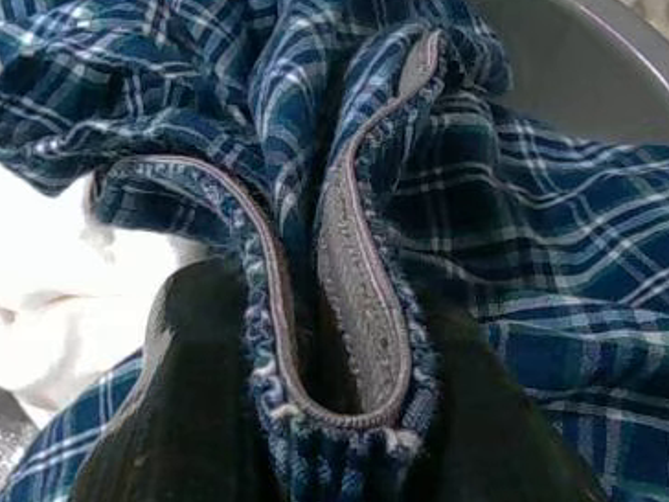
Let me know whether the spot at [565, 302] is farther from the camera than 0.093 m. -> yes
